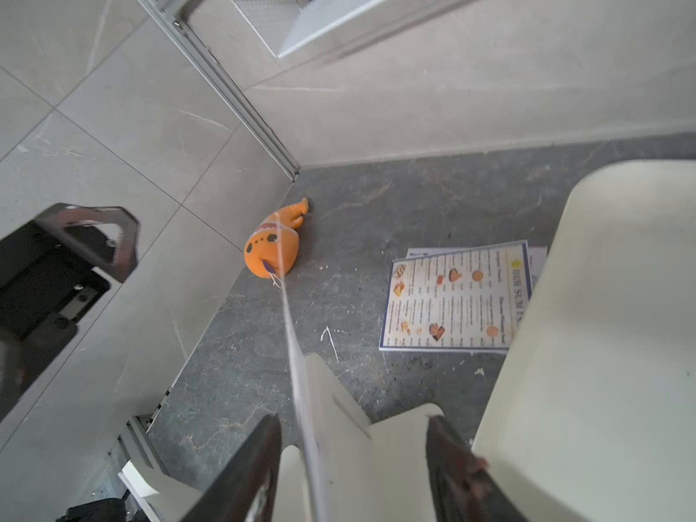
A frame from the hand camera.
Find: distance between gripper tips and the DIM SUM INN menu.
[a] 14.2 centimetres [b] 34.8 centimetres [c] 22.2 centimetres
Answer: b
